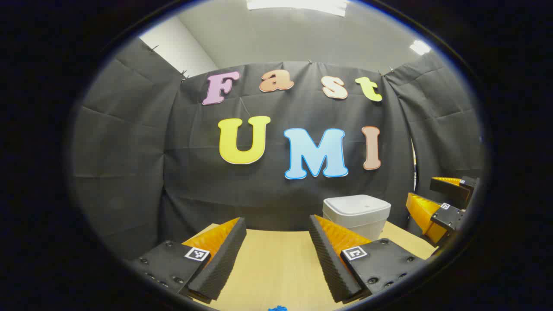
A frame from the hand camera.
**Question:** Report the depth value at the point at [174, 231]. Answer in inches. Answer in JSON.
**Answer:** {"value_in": 30.2}

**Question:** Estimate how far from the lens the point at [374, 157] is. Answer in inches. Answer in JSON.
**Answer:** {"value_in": 27.1}

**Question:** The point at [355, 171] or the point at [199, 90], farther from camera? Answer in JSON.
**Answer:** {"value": "point at [199, 90]"}

